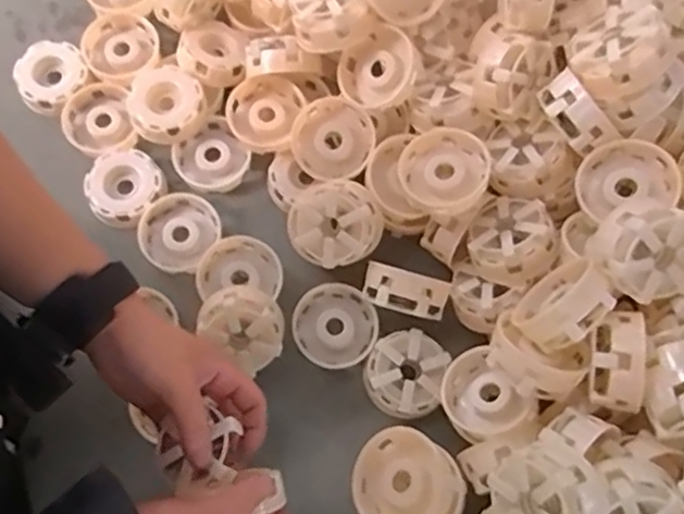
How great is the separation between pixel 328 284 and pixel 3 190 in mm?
264

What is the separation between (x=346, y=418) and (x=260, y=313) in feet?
0.37

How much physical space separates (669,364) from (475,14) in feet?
1.05

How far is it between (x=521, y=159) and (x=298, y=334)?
227mm

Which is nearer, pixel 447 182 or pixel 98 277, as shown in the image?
pixel 98 277

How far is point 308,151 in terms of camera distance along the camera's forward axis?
571 mm

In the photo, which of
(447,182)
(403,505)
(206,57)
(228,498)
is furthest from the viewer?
(206,57)

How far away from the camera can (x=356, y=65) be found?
581mm

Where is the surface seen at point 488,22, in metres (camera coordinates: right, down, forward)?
(0.120, -0.192, 0.566)

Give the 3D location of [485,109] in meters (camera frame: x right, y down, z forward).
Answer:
(0.114, -0.117, 0.548)

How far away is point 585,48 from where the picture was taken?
0.51 m

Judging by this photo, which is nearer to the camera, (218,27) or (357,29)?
(357,29)

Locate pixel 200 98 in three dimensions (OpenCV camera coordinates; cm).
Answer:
(-12.3, -13.7, 58.9)

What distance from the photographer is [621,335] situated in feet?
1.50

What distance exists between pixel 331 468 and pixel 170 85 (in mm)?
349

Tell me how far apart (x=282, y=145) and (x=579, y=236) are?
0.824ft

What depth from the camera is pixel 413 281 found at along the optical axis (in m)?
0.52

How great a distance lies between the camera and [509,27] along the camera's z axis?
1.750 feet

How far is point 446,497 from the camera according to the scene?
454 mm

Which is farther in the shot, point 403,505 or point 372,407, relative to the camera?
point 372,407

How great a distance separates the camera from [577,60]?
0.51 metres

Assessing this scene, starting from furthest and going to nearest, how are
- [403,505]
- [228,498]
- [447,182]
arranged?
[447,182] → [403,505] → [228,498]

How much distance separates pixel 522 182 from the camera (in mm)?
544
